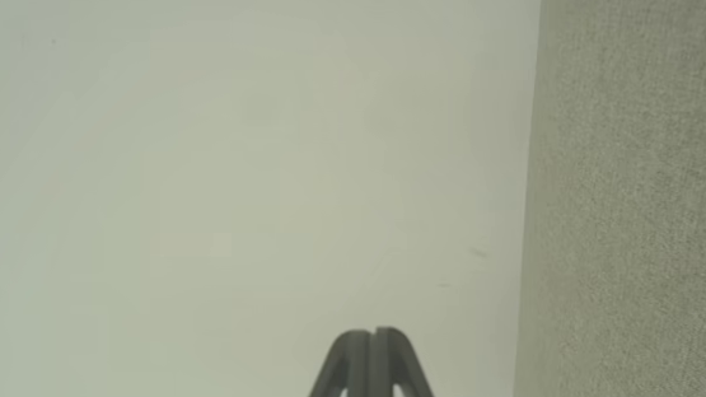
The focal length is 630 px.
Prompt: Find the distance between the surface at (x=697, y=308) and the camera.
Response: I'd say 210mm.

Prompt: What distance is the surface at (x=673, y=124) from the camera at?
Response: 234mm, roughly.

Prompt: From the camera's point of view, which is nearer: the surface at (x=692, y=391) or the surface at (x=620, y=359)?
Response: That would be the surface at (x=692, y=391).

